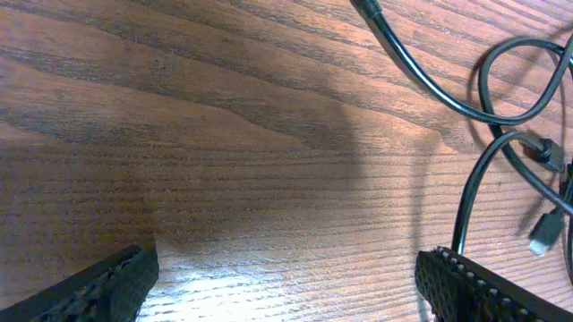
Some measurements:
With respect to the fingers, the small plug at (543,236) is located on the right.
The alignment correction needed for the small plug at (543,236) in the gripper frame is 6 inches to the right and 2 inches down.
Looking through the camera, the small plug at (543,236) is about 7 inches away.
